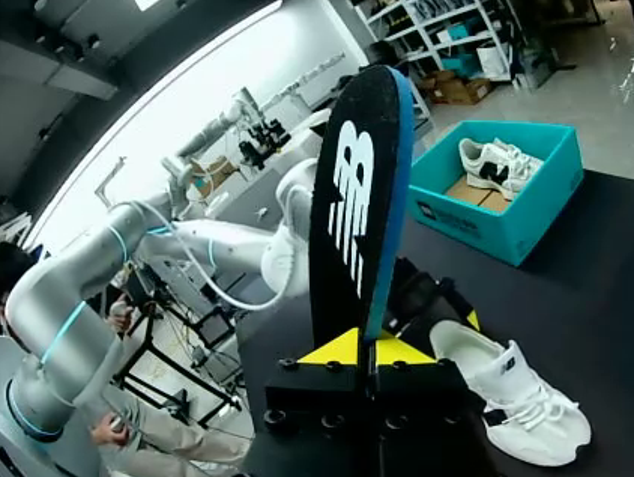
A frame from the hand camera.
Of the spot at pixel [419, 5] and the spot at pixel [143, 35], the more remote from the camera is the spot at pixel [143, 35].
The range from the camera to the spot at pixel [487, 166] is 2.2 feet.
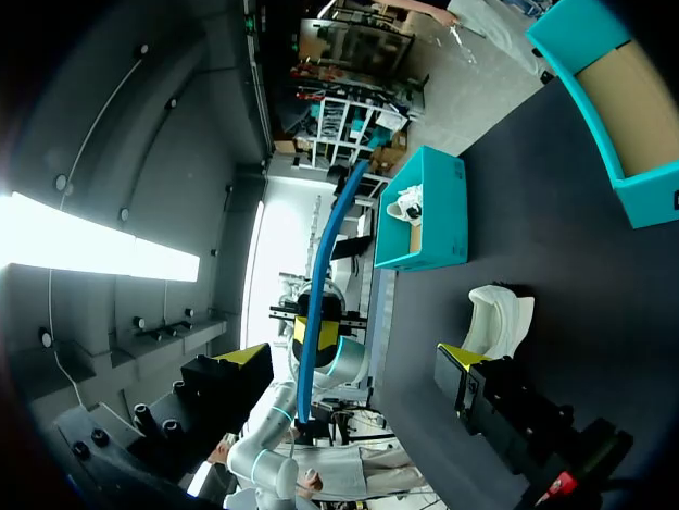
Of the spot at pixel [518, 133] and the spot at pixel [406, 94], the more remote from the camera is the spot at pixel [406, 94].
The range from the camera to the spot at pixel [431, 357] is 1.9 feet.
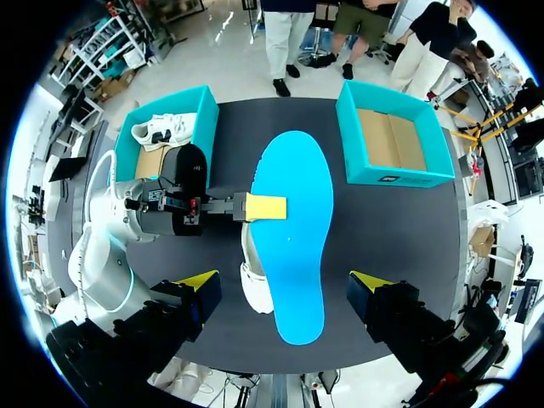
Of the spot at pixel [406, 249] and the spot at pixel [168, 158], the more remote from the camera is the spot at pixel [406, 249].
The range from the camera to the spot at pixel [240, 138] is 1.7 feet.
